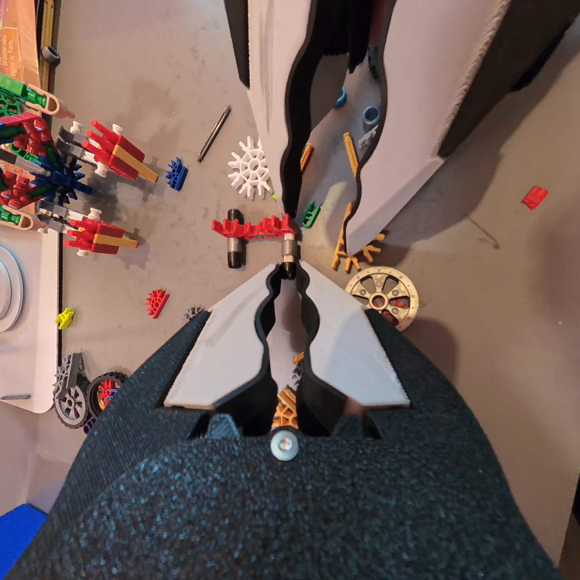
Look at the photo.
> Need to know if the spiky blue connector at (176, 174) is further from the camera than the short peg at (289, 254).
yes
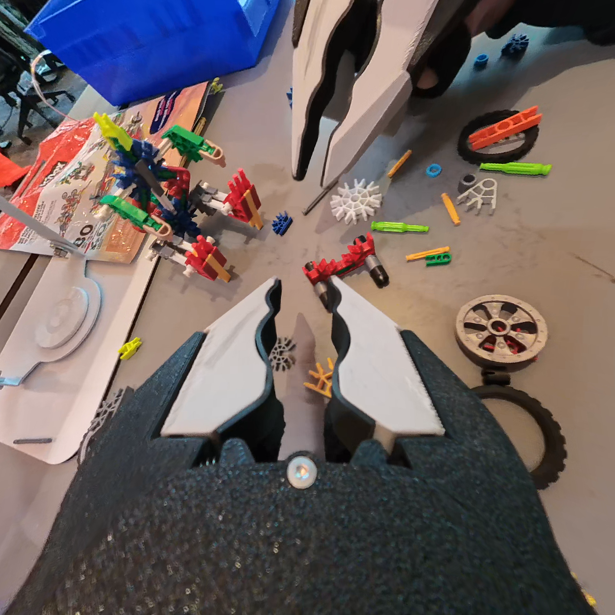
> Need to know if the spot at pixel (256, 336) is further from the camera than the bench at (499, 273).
no
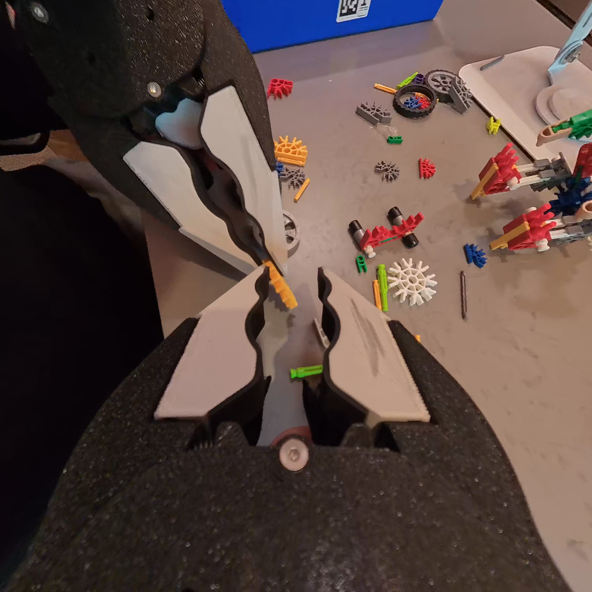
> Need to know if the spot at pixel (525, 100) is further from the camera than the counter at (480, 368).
yes
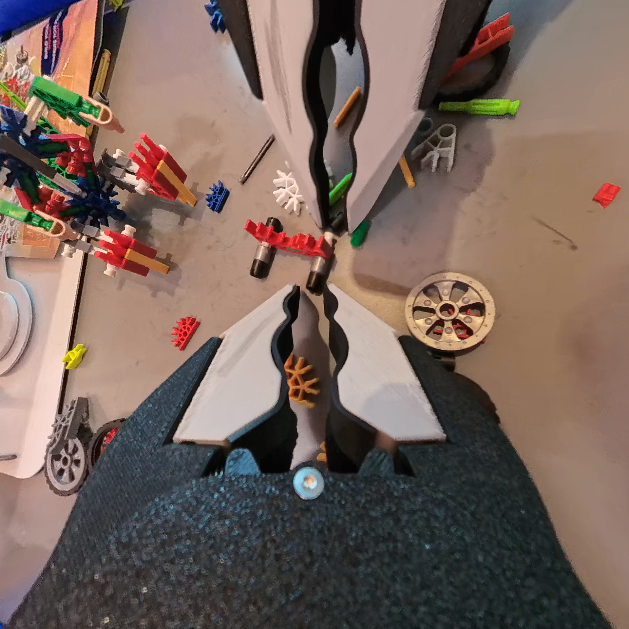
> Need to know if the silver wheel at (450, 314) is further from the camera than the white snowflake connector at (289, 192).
no
